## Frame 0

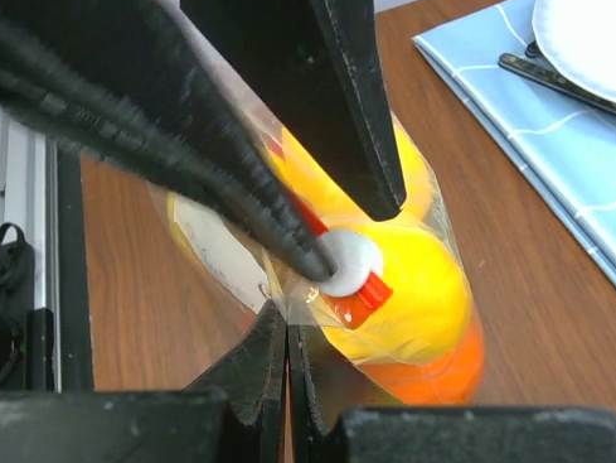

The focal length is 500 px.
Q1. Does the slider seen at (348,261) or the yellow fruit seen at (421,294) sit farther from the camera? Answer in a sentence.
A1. Checking the slider seen at (348,261) against the yellow fruit seen at (421,294), the farther from the camera turns out to be the yellow fruit.

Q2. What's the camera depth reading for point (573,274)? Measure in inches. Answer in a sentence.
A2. From where the picture was taken, point (573,274) is about 13.7 in away.

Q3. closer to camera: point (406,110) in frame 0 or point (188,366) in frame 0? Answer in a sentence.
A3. Between point (188,366) in frame 0 and point (406,110) in frame 0, the nearer to the camera turns out to be point (188,366) in frame 0.

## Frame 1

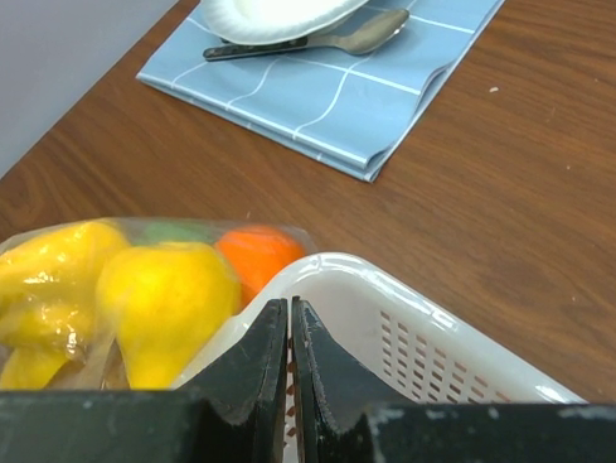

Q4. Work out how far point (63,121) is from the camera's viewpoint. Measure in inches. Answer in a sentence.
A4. The distance between the lens and point (63,121) is 21.8 in.

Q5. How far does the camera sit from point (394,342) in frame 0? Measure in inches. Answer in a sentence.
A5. Seen from the camera, point (394,342) in frame 0 lies at a depth of 7.7 in.

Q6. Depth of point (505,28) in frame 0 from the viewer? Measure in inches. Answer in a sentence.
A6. Point (505,28) in frame 0 appears at a camera distance of 18.5 in.

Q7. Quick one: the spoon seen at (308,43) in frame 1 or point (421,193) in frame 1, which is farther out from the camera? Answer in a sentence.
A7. Comparing how far point (421,193) in frame 1 and the spoon seen at (308,43) in frame 1 are from the camera, the farther is the spoon seen at (308,43) in frame 1.

